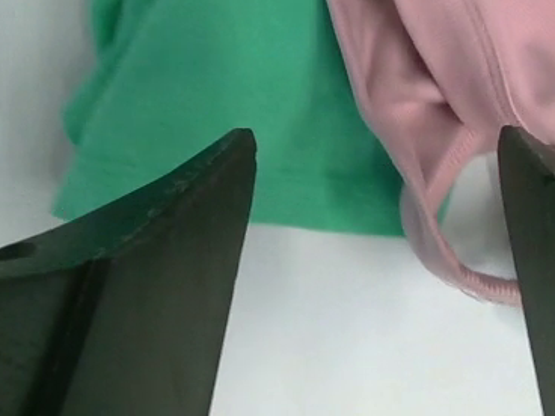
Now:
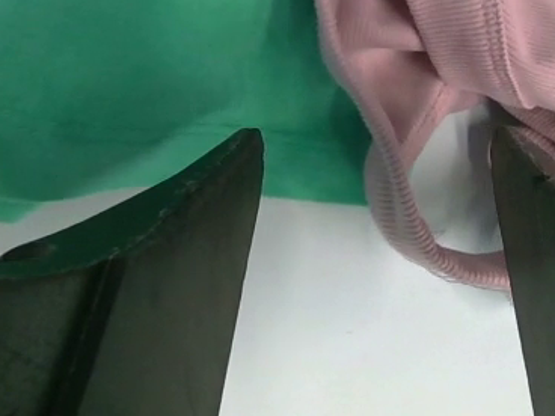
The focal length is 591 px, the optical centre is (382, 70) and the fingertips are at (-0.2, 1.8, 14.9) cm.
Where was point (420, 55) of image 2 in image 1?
[444, 105]
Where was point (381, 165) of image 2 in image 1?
[409, 195]
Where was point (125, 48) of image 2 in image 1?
[206, 113]
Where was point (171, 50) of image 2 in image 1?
[240, 112]
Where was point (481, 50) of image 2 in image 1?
[490, 96]
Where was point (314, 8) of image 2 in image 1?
[346, 72]
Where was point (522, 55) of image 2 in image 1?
[525, 98]
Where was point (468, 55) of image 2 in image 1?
[480, 101]
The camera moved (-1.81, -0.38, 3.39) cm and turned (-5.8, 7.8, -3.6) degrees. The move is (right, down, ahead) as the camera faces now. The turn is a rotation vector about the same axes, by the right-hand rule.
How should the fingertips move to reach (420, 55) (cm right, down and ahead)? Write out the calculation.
In image 1: (444, 105)
Lens distortion: small
With the camera's turn undone = (444, 105) rotated by (5.8, -7.8, 3.6) degrees = (363, 46)
Parallax in x = 363 - 420 = -57 px
Pixels from centre = 363 - 382 = -19 px
Depth = (focal length * move right - pixels from centre * move ahead) / parallax = (591 * (-1.81) - (-19) * 3.39) / (-57) = (-1069.71 - (-64.41)) / (-57) = -1005.3 / (-57) = 17.6 cm
Right of the camera = (x - centre x) * depth / focal length = (420 - 382) * 17.6 / 591 = 1.1 cm
Down from the camera = (y - centre y) * depth / focal length = (55 - 70) * 17.6 / 591 = -0.4 cm
From the fingertips = (right, down, depth) - fingertips = (1.1, -0.4, 17.6) - (-0.2, 1.8, 14.9) = (1.3, -2.2, 2.7) cm
Between the fingers? no
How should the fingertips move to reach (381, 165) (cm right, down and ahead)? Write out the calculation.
In image 1: (409, 195)
Lens distortion: small
With the camera's turn undone = (409, 195) rotated by (5.8, -7.8, 3.6) degrees = (323, 133)
Parallax in x = 323 - 381 = -58 px
Pixels from centre = 323 - 382 = -59 px
Depth = (focal length * move right - pixels from centre * move ahead) / parallax = (591 * (-1.81) - (-59) * 3.39) / (-58) = (-1069.71 - (-200.01)) / (-58) = -869.7 / (-58) = 15.0 cm
Right of the camera = (x - centre x) * depth / focal length = (381 - 382) * 15.0 / 591 = 0.0 cm
Down from the camera = (y - centre y) * depth / focal length = (165 - 70) * 15.0 / 591 = 2.4 cm
From the fingertips = (right, down, depth) - fingertips = (0.0, 2.4, 15.0) - (-0.2, 1.8, 14.9) = (0.2, 0.6, 0.1) cm
Between the fingers? yes
